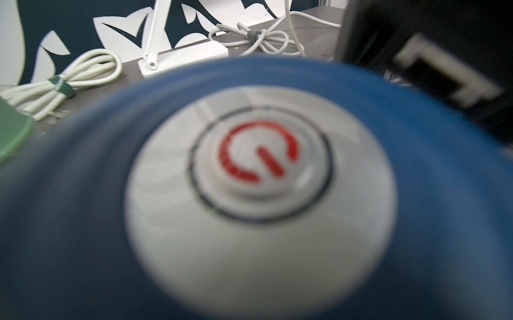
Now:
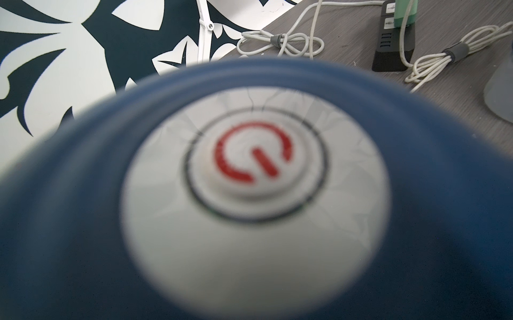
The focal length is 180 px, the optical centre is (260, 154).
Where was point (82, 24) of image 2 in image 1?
out of view
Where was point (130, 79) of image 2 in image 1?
[52, 32]
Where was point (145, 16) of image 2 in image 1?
out of view
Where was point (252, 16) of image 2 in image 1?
[232, 15]
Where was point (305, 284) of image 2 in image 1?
on the gripper
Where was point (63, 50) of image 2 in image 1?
out of view
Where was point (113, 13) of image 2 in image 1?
out of view
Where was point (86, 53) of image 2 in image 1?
out of view
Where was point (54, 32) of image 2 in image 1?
out of view
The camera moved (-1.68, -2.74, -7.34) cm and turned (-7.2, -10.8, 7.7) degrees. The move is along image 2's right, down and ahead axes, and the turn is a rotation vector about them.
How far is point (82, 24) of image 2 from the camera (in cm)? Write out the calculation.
Match in image 1: out of view, so can't triangulate
Depth by eye: about 34.5 cm
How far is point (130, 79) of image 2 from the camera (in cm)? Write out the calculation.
Match in image 1: (52, 32)
Lens distortion: small, but non-square pixels can throw off triangulation
Depth by eye: about 42.9 cm
